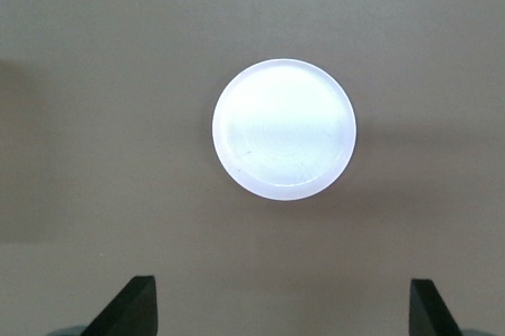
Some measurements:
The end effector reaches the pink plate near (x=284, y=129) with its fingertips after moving 2.6 cm to the left, 1.7 cm up and 41.2 cm forward.
